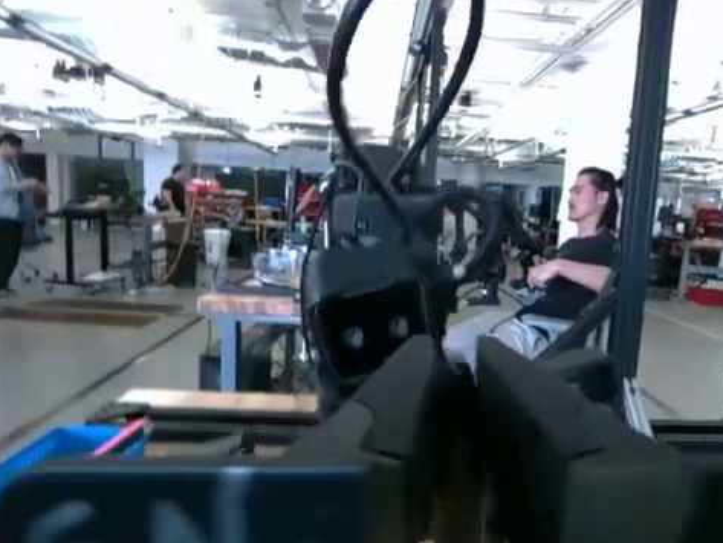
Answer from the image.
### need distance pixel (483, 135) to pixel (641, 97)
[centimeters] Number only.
402.9

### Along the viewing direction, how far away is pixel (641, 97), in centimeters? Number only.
60.6

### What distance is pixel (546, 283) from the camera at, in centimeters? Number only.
194.9

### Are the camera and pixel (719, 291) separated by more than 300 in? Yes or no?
no

